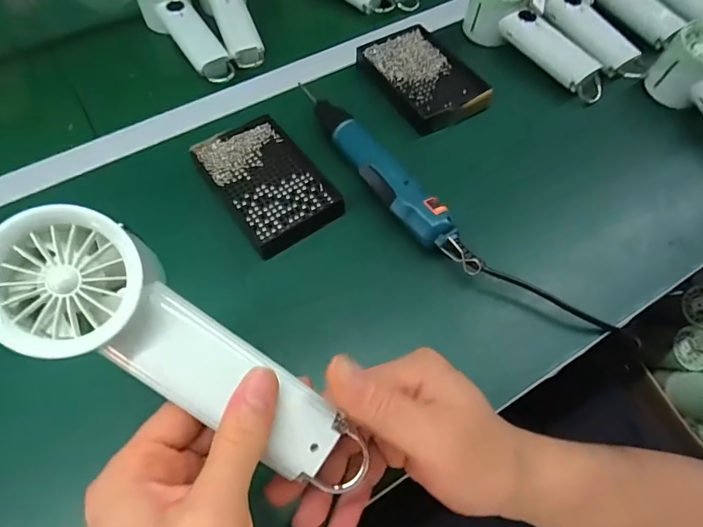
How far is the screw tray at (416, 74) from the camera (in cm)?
48.8
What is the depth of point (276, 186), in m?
0.410
